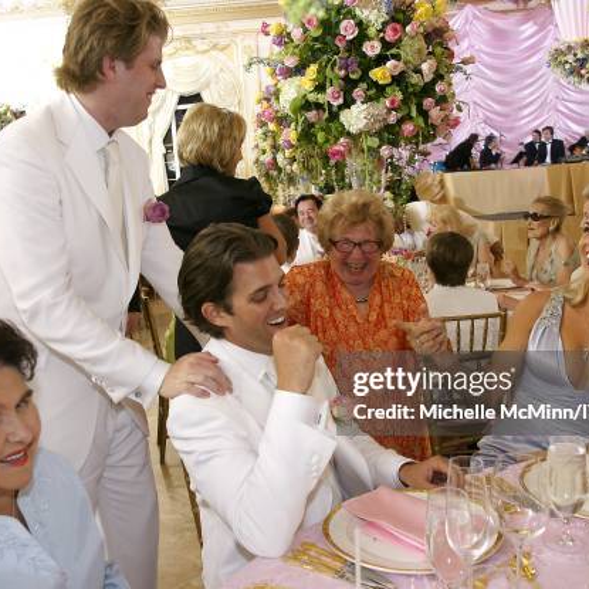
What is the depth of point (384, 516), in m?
1.302
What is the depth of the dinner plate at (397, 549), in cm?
122.5
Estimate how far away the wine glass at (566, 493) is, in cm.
115.5
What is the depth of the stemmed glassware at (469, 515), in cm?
105.3
